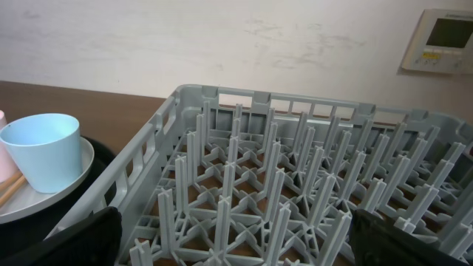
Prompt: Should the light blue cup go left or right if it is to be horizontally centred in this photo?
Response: Right.

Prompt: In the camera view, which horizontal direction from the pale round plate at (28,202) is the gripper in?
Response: Right.

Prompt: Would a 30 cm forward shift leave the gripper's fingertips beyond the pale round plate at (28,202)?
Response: Yep.

